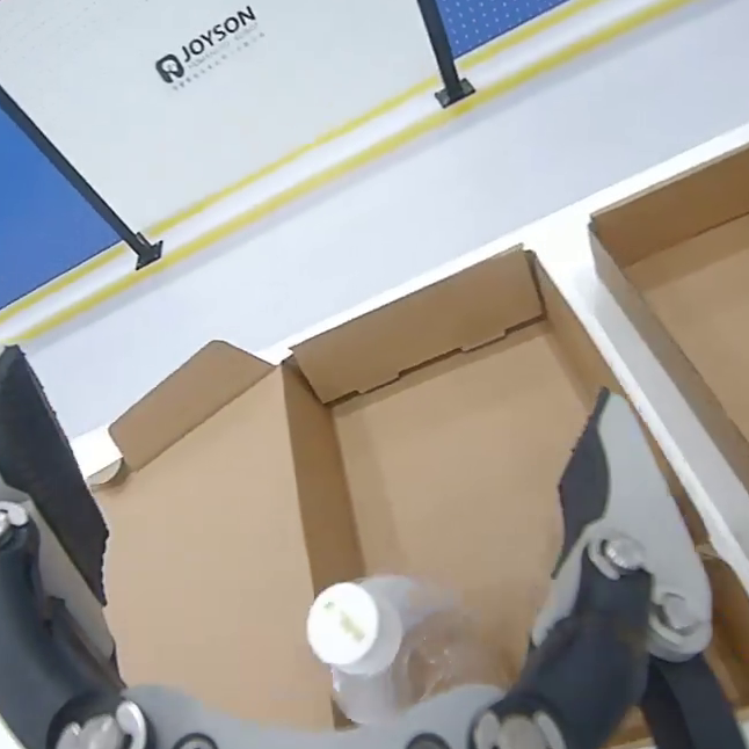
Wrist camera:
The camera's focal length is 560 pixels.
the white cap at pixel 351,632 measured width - 35 millimeters
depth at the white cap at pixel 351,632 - 201 millimeters
